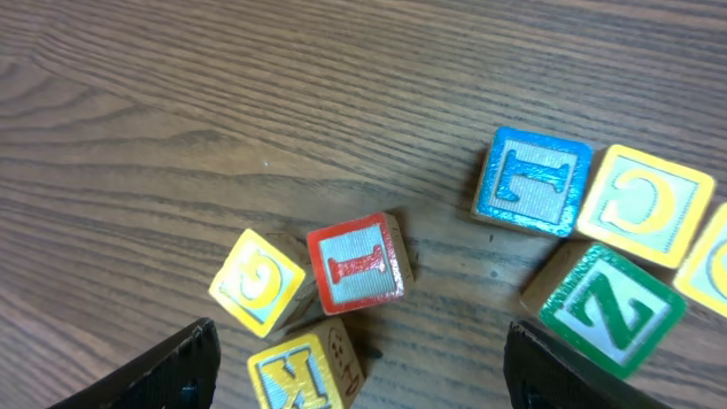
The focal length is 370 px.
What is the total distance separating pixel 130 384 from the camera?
0.061 meters

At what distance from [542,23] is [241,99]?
0.137m

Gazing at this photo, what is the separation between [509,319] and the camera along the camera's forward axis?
0.472ft

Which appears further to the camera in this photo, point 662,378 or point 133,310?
point 133,310

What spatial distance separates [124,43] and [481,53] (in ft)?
0.612

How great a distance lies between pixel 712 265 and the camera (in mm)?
106

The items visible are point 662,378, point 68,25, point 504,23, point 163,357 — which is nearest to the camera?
point 163,357

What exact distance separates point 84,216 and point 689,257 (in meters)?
0.257

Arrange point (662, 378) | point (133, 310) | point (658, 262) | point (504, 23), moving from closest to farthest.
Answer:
1. point (658, 262)
2. point (662, 378)
3. point (504, 23)
4. point (133, 310)

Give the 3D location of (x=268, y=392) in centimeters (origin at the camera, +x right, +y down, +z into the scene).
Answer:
(-3.4, 6.6, 13.1)

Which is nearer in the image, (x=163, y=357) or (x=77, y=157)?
(x=163, y=357)

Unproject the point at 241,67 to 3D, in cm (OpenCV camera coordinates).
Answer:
(-6.0, -6.7, 18.1)

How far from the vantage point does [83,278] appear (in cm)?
19.1

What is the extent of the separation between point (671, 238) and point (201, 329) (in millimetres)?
130

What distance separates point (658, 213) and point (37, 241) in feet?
0.920

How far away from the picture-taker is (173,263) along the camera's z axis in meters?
0.179

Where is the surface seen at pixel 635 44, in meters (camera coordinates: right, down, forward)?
(0.105, -0.062, 0.142)

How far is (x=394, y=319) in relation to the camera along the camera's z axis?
15.4 centimetres

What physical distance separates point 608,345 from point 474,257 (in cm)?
5.2

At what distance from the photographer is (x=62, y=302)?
0.631 feet

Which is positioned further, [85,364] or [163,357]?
[85,364]

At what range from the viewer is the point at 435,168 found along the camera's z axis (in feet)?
0.510

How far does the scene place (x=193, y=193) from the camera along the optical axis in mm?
181
